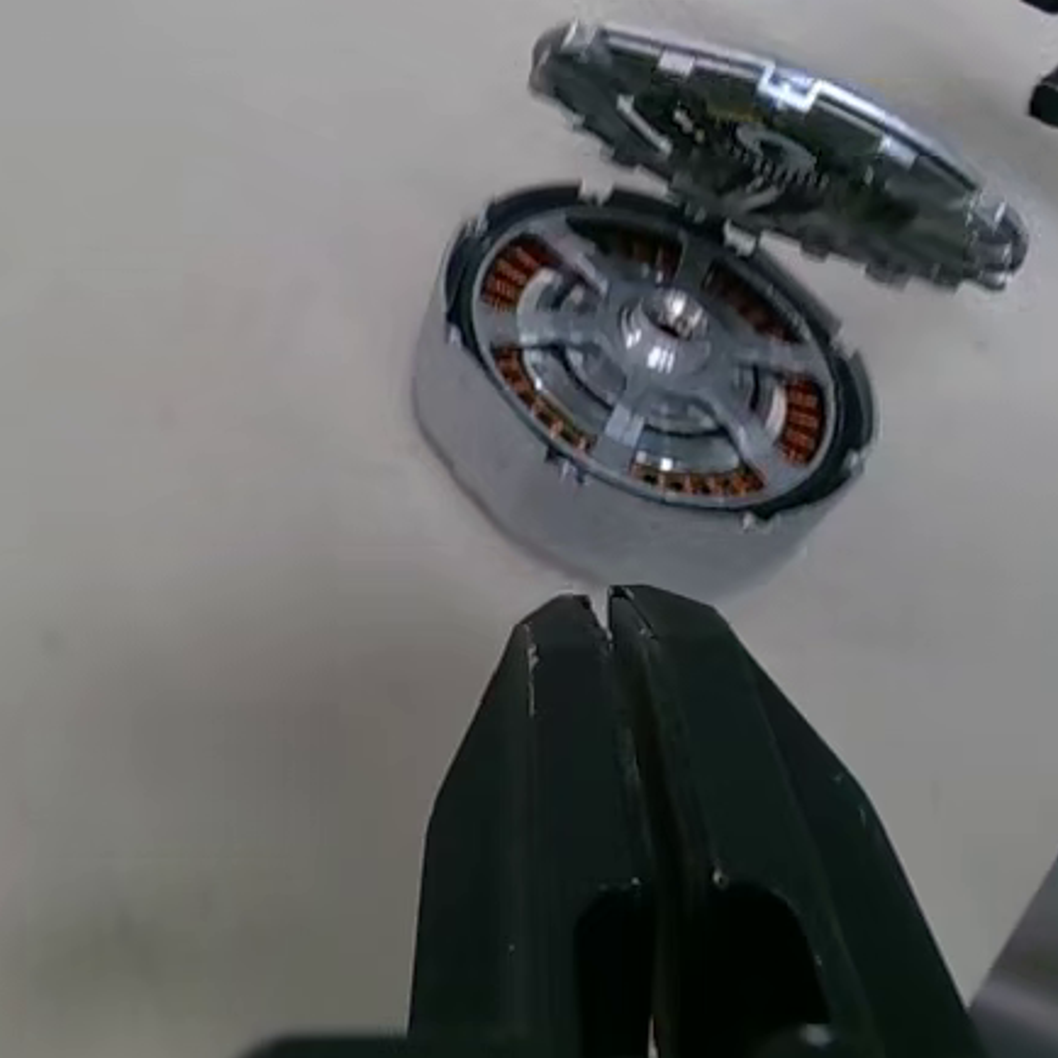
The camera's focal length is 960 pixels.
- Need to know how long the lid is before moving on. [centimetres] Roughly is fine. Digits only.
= 8
